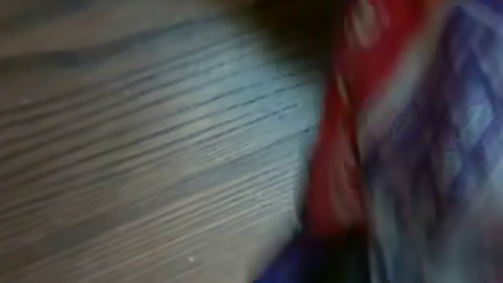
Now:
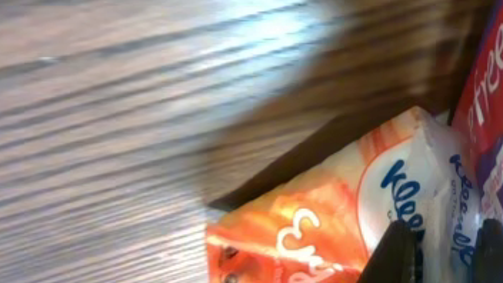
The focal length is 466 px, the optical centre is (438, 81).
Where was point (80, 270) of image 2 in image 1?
[195, 208]
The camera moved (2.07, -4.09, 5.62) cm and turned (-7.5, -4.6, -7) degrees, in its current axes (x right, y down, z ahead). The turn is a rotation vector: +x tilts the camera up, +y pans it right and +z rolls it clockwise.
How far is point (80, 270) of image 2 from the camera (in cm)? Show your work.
Same point in image 1: (195, 208)
Lens distortion: too large to triangulate
Depth by eye ≈ 13.4 cm
